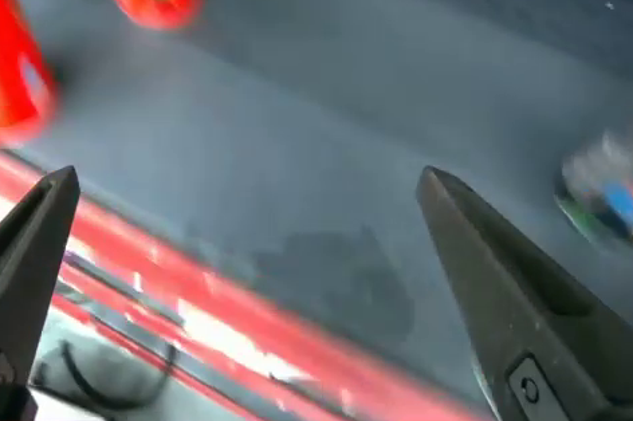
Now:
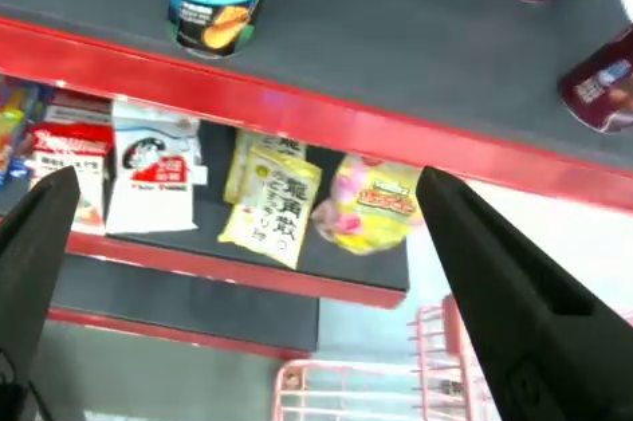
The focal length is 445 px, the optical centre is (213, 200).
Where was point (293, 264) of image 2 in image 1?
out of view
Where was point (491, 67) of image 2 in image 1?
out of view
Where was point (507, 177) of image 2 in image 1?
out of view
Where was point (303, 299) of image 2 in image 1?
out of view
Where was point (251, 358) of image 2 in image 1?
out of view
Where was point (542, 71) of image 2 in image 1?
out of view
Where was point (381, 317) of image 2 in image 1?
out of view
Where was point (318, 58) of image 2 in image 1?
out of view
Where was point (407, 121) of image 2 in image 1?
out of view
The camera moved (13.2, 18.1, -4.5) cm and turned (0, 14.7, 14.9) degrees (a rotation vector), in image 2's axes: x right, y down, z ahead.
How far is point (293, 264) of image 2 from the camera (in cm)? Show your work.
Same point in image 1: out of view, so can't triangulate
Estimated depth: about 71.7 cm
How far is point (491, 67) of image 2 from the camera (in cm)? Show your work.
Same point in image 1: out of view, so can't triangulate
Estimated depth: about 38.7 cm
